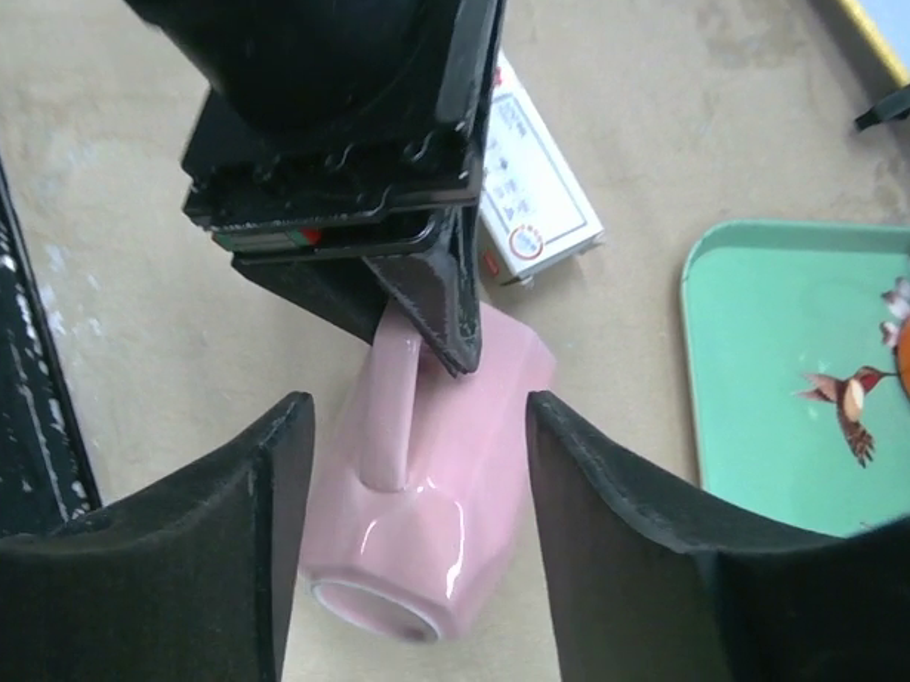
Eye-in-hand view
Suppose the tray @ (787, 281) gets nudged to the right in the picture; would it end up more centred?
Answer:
No.
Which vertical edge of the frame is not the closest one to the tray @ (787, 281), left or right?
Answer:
Left.
